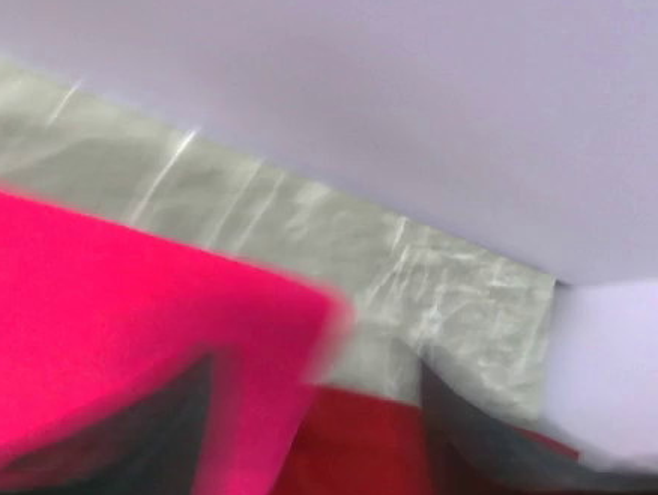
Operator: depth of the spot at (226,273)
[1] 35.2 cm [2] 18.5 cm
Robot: [1]
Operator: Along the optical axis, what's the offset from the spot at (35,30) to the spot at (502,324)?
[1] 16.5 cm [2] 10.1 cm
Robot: [1]
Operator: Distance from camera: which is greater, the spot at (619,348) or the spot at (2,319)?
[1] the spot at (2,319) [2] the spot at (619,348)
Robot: [2]
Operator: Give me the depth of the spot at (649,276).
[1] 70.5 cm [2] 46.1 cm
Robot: [2]
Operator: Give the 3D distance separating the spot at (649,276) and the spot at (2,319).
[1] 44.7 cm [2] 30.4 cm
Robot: [1]
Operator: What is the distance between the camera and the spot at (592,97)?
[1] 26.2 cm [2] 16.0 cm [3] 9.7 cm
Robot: [1]
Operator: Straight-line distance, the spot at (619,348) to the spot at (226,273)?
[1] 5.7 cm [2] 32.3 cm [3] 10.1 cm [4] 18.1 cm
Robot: [2]
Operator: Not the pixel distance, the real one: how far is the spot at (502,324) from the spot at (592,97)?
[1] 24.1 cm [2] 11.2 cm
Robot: [1]
